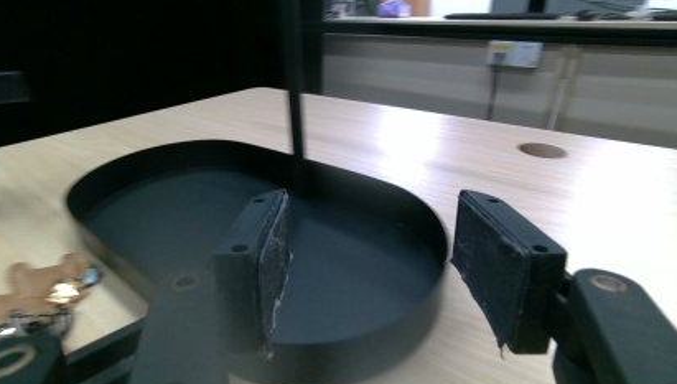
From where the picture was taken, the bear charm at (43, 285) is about 201 millimeters away.
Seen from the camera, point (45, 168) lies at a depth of 375 millimeters.
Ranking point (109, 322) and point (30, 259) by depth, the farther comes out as point (30, 259).
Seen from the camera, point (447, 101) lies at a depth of 1478 millimeters.
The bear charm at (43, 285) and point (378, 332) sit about 190 millimeters from each other.
